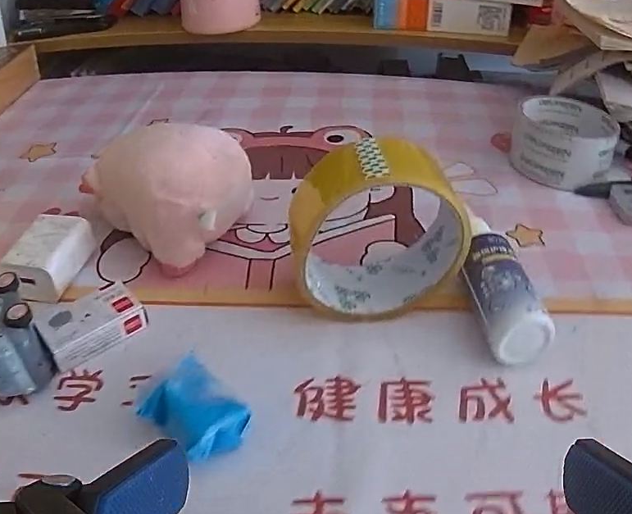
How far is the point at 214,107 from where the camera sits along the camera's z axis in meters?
0.544

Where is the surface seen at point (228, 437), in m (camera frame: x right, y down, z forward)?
(-0.037, 0.074, 0.245)

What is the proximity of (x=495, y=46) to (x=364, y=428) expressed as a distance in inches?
19.17

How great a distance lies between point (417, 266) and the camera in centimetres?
32.6

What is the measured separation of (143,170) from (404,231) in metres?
0.164

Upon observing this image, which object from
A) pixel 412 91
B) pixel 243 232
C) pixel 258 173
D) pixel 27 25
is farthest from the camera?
pixel 27 25

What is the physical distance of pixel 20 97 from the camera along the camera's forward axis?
1.982ft

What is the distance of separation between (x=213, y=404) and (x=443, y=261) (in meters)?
0.138

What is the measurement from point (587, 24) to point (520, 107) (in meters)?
0.112

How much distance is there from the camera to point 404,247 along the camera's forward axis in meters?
0.368

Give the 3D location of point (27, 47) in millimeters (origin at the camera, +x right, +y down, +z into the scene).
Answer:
(-330, -239, 612)

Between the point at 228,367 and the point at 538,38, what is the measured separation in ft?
1.620

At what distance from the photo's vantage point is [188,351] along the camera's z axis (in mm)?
303

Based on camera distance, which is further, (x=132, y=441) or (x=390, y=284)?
(x=390, y=284)

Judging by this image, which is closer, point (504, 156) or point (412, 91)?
point (504, 156)

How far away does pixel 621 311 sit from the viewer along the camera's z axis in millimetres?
319

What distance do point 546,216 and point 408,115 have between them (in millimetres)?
178

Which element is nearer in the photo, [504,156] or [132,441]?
[132,441]

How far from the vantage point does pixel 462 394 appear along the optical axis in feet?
0.905

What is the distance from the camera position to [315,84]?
58.5 cm

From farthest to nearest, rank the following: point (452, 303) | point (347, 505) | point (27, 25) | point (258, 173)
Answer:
point (27, 25), point (258, 173), point (452, 303), point (347, 505)

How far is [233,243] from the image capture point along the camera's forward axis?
0.375 meters

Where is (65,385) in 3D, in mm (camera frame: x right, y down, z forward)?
(-126, 62, 284)
